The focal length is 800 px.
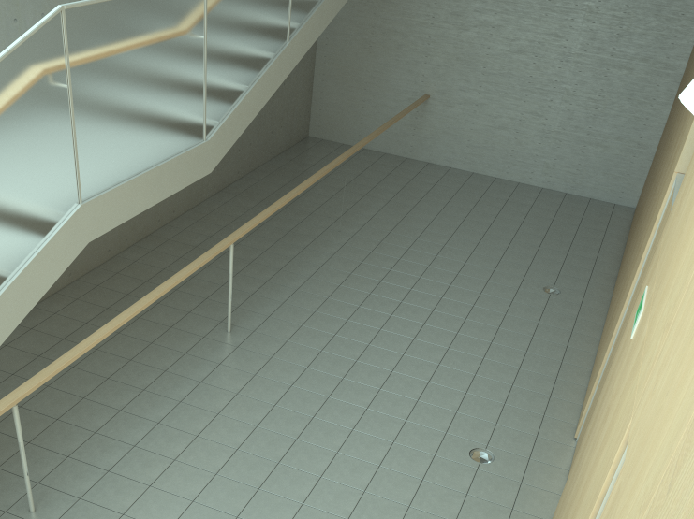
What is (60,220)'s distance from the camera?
471 centimetres

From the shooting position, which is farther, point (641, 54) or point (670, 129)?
point (641, 54)

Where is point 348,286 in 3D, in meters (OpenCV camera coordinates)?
(0.02, 0.27, 8.14)

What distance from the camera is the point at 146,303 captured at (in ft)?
18.1

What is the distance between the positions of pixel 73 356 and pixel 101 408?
110cm

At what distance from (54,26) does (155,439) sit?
8.55 ft

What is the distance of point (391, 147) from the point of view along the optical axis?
40.0ft

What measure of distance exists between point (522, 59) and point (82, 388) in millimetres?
7522

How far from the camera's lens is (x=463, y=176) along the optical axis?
11.7 m

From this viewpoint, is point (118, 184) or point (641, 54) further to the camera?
point (641, 54)

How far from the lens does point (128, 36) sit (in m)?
5.07

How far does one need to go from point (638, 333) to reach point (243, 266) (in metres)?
5.19

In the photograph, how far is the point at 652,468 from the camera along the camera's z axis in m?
1.85

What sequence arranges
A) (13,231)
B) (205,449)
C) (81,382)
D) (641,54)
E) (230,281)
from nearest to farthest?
(13,231), (205,449), (81,382), (230,281), (641,54)

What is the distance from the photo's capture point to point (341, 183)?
10.9m

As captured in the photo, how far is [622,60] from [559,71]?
0.73 metres

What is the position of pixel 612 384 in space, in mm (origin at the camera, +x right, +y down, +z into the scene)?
(1338, 623, 4051)

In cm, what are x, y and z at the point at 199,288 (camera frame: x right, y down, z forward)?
(-140, 27, 773)

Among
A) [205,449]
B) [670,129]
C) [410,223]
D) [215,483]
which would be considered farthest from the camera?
[410,223]

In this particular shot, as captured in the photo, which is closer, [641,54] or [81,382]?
[81,382]

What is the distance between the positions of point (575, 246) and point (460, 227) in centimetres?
135

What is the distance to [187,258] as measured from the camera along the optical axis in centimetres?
831

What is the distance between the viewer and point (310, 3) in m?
7.55
